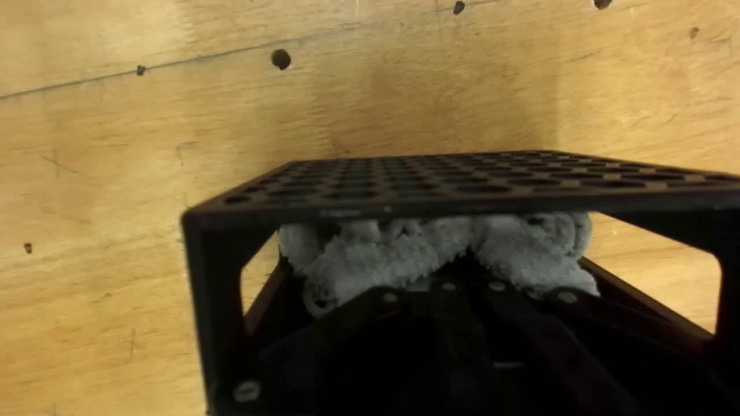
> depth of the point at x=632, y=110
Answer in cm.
I'd estimate 22cm.
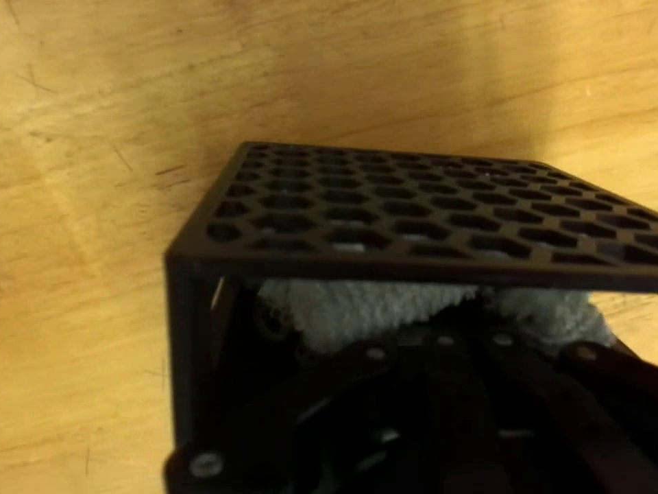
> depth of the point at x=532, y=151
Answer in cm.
I'd estimate 23cm.
